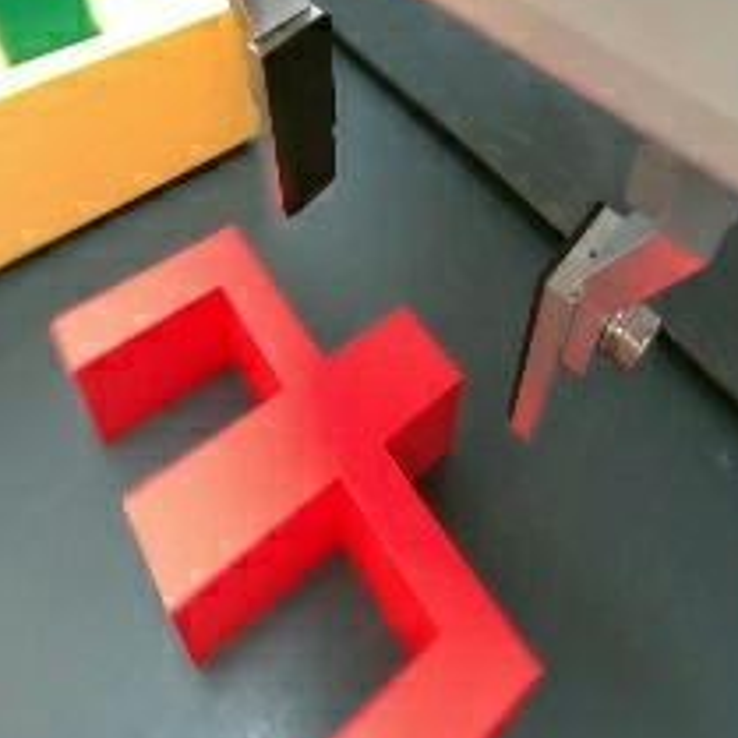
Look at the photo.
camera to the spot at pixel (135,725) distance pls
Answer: 14.9 centimetres
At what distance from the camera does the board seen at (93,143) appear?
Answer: 23.5 centimetres
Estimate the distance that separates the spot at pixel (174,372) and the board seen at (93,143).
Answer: 9.2 centimetres
